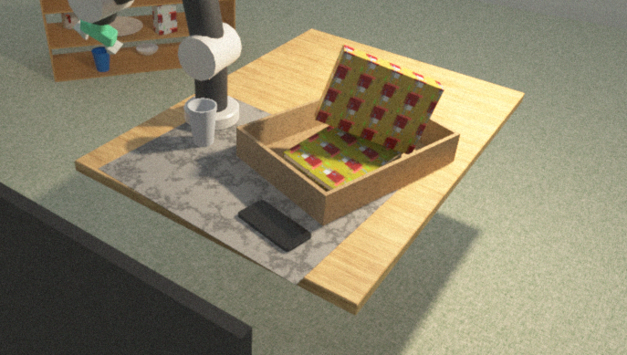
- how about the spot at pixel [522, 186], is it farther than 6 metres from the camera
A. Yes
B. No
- B.
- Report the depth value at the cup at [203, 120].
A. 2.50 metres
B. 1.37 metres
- B.
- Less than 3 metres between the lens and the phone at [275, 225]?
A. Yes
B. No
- A.
